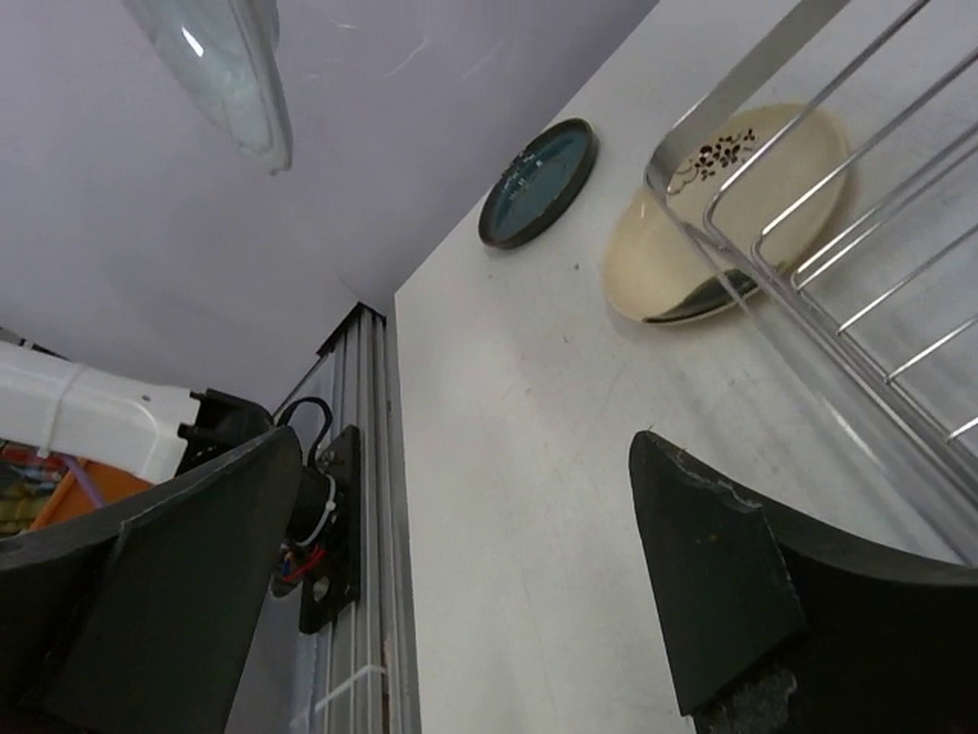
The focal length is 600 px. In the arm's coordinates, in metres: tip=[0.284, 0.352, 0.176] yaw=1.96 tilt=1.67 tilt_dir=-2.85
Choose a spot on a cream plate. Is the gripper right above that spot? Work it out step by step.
Cream plate: pixel (660, 282)
Spot straight below the gripper: (761, 637)
Offset right in the image ≈ 0.014 m, ignoring height (the point only appears left of the landing spot because of the viewpoint)
Offset up in the image ≈ 0.208 m
Image right, in the arm's axes = (cos(yaw), sin(yaw)) = (cos(1.96), sin(1.96)) = (-0.379, 0.925)
Image up, in the arm's axes = (-sin(yaw), cos(yaw)) = (-0.925, -0.379)
Move = offset right × image right + offset up × image up = 0.014 × (-0.379, 0.925) + 0.208 × (-0.925, -0.379) = (-0.198, -0.066) m
Target = tip + move = (0.284, 0.352) + (-0.198, -0.066) = (0.086, 0.286) m
Length of the move = √((-0.198)² + (-0.066)²) = 0.209 m
Lined up (within 0.02 m)? 0.209 ≥ 0.02, so no
